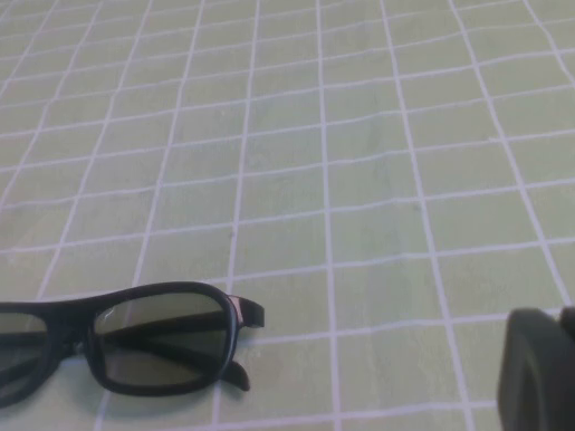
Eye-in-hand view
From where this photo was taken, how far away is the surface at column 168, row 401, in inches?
11.3 in
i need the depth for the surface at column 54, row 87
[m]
0.536 m
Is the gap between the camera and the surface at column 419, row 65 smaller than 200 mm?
Nope
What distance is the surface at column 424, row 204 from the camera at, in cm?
35.5 cm
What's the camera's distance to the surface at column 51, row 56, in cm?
58.1 cm
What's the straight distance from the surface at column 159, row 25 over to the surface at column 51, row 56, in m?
0.093 m
